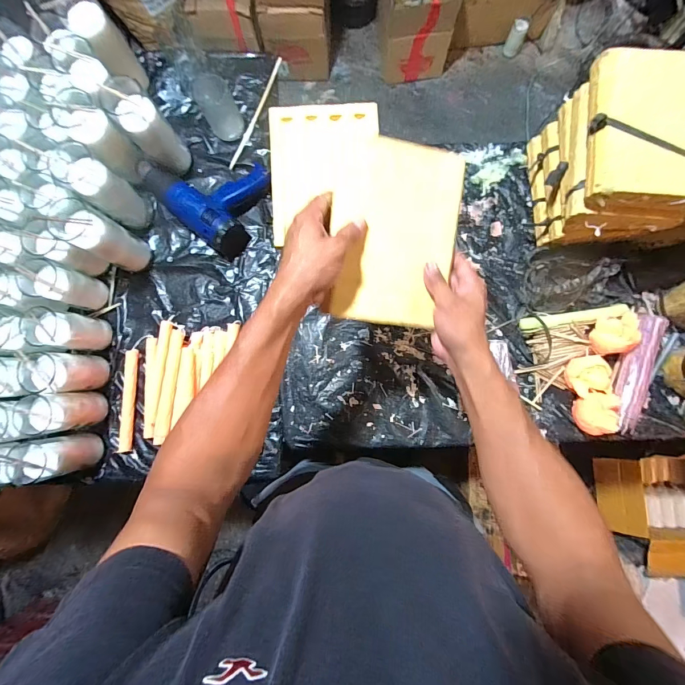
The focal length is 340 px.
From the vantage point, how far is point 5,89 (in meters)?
0.621

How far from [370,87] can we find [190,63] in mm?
1020

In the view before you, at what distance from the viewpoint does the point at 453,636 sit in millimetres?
204

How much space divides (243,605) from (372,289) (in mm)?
317

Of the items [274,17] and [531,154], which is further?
[274,17]

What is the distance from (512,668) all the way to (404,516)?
0.412ft

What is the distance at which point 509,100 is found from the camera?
142.9 cm

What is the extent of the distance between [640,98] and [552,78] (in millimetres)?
1321

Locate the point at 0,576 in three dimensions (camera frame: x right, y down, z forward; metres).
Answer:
(-1.220, 0.836, 1.215)

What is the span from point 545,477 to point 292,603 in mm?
280

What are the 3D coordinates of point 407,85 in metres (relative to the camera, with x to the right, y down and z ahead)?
(0.280, -1.103, 1.458)

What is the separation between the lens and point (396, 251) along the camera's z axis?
412mm

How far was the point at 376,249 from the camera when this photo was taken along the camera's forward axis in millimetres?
404

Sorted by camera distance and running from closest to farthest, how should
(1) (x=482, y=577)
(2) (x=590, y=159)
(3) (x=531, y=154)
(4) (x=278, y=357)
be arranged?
1. (1) (x=482, y=577)
2. (4) (x=278, y=357)
3. (2) (x=590, y=159)
4. (3) (x=531, y=154)

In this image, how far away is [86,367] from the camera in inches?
24.15

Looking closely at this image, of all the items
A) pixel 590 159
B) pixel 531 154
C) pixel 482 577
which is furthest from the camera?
pixel 531 154

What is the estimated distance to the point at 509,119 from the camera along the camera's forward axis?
4.652 ft

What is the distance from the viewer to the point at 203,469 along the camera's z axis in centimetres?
32.8

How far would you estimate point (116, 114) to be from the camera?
1.895ft

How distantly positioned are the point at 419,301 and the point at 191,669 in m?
0.374

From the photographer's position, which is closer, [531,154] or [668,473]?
[531,154]

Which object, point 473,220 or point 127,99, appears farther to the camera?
point 473,220

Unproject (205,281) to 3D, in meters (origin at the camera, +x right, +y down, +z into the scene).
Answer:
(-0.275, -0.122, 0.683)
